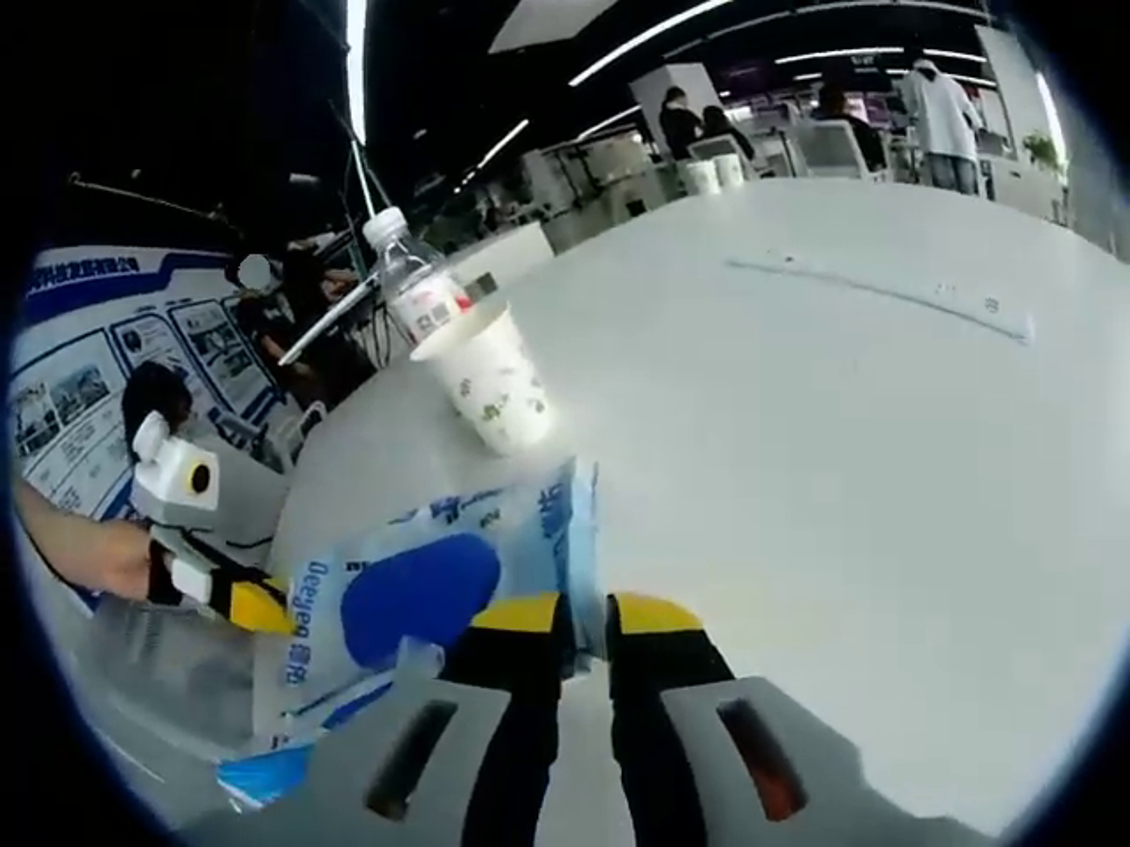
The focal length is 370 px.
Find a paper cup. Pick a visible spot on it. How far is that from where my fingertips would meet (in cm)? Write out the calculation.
Where the fingertips would meet: pixel (613, 582), depth ≈ 12.8 cm
Paper cup: pixel (484, 369), depth ≈ 18.9 cm
Forward = object depth - fingertip depth = 18.9 - 12.8 = 6.1 cm
Right of the fingertips ≈ -6.2 cm
Down from the fingertips ≈ -8.7 cm
Total distance = sqrt(forward^2 + right^2 + down^2) = sqrt(6.1^2 + (-6.2)^2 + (-8.7)^2) = 12.3 cm
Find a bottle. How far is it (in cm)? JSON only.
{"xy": [426, 295], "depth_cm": 23.3}
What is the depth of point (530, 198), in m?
4.333
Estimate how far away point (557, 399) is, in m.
0.260
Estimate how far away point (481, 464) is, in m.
0.237
